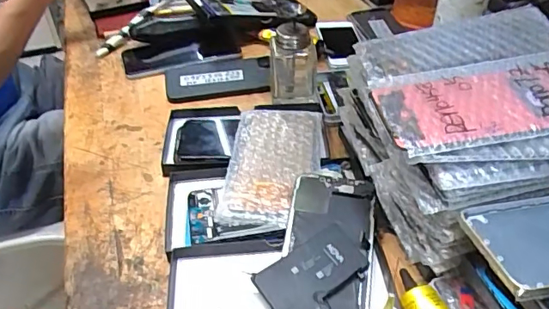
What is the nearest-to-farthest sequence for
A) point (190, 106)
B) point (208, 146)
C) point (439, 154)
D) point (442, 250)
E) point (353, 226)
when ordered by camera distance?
point (439, 154) → point (442, 250) → point (353, 226) → point (208, 146) → point (190, 106)

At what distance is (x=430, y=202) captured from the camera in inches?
13.87

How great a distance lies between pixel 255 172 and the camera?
0.49m

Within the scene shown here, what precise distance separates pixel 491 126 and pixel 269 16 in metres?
0.45

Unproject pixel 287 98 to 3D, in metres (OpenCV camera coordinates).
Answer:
(0.015, -0.067, 0.604)

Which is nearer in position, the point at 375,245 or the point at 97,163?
the point at 375,245

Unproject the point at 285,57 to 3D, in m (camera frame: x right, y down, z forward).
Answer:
(0.012, -0.109, 0.565)

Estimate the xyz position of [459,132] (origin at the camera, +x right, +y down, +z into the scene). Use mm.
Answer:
(126, -15, 343)

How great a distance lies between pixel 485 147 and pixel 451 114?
32mm

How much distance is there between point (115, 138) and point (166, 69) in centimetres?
13.7

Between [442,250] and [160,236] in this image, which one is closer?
[442,250]

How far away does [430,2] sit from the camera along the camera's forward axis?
2.450 feet

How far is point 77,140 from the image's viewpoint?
1.841 ft

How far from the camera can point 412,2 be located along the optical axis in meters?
0.77

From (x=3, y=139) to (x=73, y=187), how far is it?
36.6 cm

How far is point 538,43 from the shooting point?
42.0cm

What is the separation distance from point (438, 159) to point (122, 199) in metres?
0.31

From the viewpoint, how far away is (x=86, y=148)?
1.815 feet

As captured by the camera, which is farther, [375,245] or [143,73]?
[143,73]

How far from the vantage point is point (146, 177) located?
0.52 m

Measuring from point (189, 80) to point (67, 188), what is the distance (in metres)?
0.22

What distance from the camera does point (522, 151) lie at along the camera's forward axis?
343 mm

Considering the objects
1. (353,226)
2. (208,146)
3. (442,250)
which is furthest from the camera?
(208,146)
